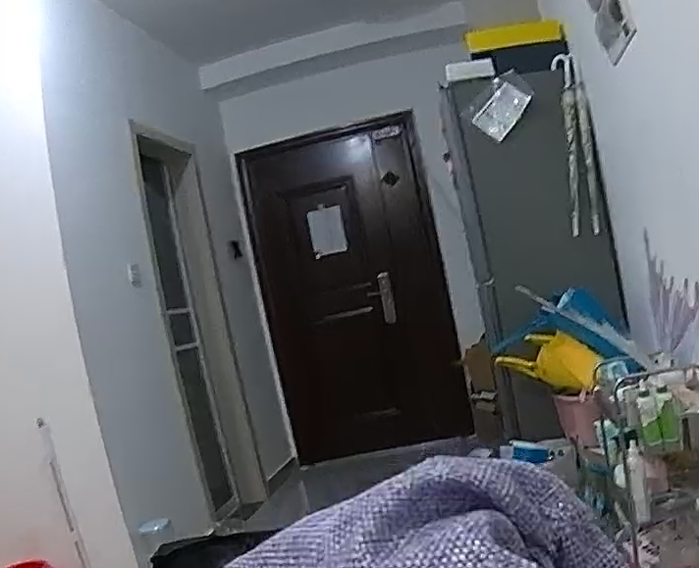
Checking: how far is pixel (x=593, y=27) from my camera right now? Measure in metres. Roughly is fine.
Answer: 2.3 meters
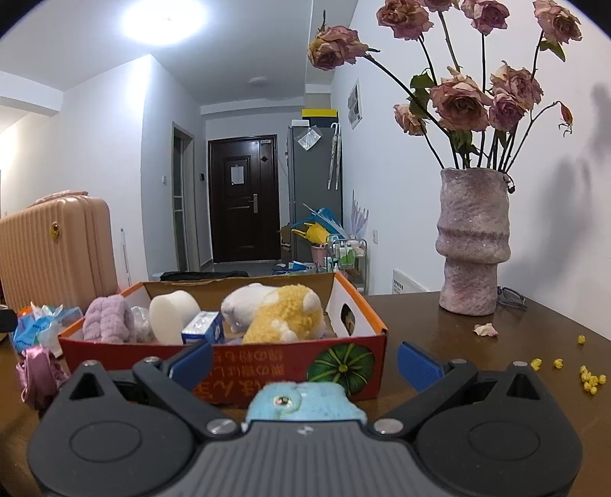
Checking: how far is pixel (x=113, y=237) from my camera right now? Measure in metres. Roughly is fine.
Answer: 2.4 meters
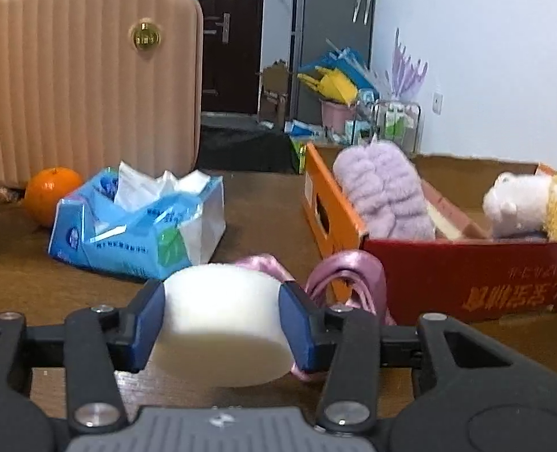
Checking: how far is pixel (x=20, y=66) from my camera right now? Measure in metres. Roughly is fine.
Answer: 0.4 meters
